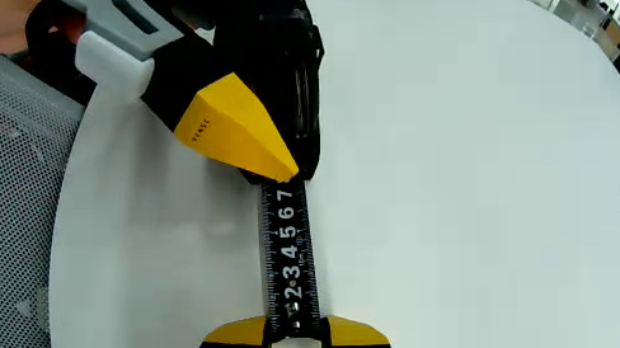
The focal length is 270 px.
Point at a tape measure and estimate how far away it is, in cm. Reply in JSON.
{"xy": [292, 305], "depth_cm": 10.5}
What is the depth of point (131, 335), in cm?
12.1
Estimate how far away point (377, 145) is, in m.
0.16
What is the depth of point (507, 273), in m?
0.12
